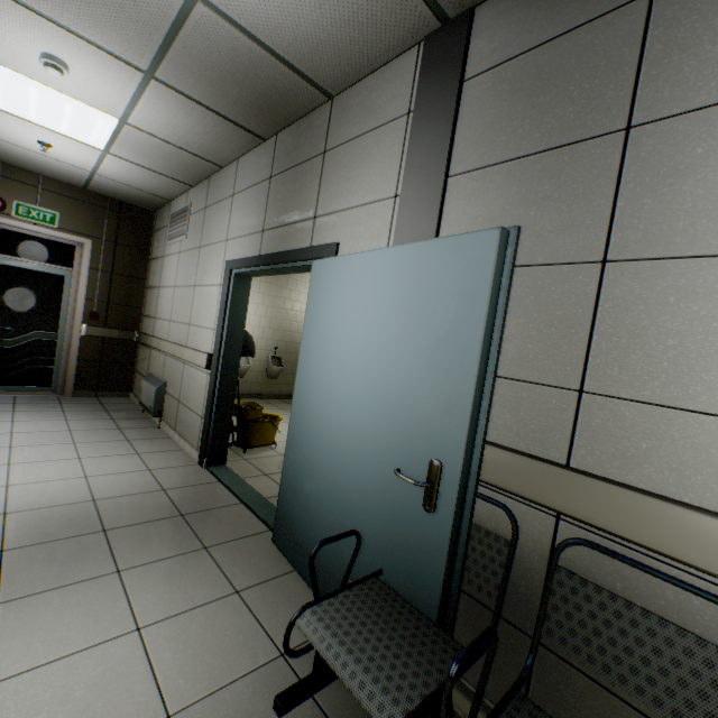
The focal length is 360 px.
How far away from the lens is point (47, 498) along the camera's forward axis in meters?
2.74

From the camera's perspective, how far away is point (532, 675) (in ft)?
4.53

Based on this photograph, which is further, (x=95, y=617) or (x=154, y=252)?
(x=154, y=252)

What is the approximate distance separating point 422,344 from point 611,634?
1.19 metres

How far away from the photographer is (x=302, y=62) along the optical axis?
2352 millimetres

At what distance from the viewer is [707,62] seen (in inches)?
45.9

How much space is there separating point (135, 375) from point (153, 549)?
16.0 ft

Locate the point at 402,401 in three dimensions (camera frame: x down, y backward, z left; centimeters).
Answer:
(20, -171, -21)

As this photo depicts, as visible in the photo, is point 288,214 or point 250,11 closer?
point 250,11

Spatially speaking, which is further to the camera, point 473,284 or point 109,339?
point 109,339

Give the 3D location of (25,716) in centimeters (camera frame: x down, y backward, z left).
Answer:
(130, -130, 121)

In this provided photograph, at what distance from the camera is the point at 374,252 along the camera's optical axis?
1.99 metres

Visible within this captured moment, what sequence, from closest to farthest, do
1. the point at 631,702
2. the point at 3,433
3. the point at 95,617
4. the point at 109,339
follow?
the point at 631,702 → the point at 95,617 → the point at 3,433 → the point at 109,339

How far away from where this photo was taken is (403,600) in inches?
60.2

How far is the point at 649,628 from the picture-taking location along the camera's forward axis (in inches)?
43.0

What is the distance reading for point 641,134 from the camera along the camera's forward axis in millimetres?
1279

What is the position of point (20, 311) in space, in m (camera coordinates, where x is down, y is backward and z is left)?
(-0.72, -5.42, 5.10)

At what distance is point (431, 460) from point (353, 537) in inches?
27.9

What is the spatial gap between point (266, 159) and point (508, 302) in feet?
9.42

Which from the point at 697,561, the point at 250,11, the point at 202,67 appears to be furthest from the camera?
the point at 202,67

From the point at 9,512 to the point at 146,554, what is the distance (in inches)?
44.3

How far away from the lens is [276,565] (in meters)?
2.36

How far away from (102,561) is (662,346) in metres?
3.00
